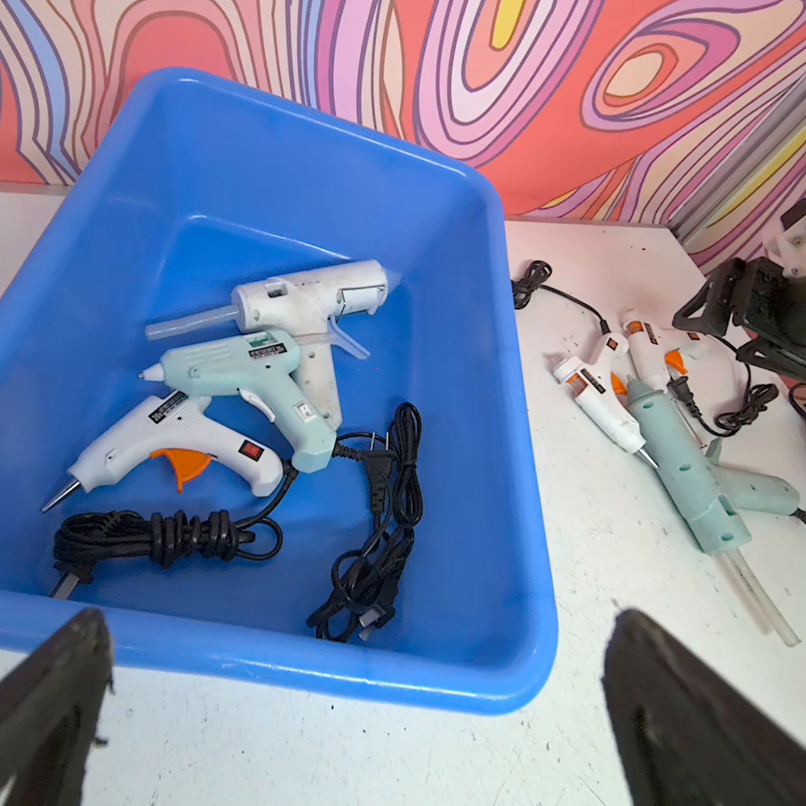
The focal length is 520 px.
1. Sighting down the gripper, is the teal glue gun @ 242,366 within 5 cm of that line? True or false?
False
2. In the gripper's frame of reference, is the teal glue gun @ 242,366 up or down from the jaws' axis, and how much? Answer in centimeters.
9.1 down
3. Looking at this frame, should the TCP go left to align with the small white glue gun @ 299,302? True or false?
True
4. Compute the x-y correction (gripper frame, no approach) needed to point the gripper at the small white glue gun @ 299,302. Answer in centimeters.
4.8 to the left / 7.7 down
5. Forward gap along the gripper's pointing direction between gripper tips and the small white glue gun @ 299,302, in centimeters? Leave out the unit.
34.2
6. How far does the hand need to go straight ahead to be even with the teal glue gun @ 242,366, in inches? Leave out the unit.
10.3
